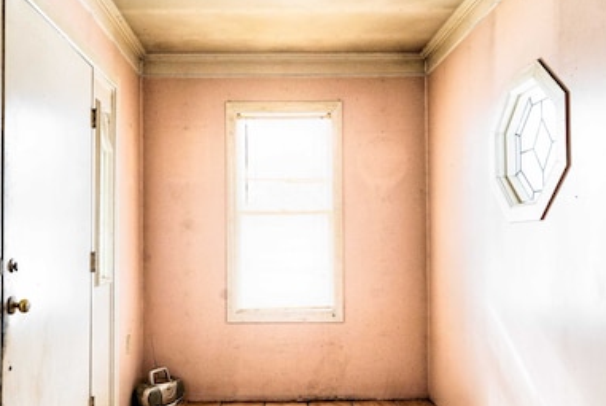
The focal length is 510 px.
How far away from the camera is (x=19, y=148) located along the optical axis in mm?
2102

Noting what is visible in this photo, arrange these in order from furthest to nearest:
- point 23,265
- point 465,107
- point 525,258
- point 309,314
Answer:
point 309,314
point 465,107
point 525,258
point 23,265

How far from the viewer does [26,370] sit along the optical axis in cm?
208

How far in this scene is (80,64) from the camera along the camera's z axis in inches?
111

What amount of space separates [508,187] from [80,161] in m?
2.36

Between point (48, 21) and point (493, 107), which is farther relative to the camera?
point (493, 107)

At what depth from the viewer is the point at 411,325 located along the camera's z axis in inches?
162

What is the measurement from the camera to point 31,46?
223 cm

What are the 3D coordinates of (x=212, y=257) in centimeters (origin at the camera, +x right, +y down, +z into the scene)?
(-74, 45, 411)

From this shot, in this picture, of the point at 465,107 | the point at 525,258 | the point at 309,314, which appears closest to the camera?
the point at 525,258

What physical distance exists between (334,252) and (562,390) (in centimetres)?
220

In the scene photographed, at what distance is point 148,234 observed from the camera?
411 cm

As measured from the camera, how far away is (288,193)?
13.9ft

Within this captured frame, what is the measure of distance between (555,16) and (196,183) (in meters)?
2.76

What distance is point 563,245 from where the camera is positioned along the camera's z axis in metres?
2.23

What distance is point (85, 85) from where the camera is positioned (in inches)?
114

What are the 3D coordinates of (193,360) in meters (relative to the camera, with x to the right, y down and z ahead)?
(-0.89, 1.27, 4.01)

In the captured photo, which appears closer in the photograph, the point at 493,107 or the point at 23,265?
the point at 23,265

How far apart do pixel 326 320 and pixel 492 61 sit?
225 centimetres

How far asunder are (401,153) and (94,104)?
237 cm

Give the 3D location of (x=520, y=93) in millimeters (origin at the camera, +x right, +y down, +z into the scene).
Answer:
(1143, -568, 2741)

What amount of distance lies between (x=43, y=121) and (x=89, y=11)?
3.28 feet
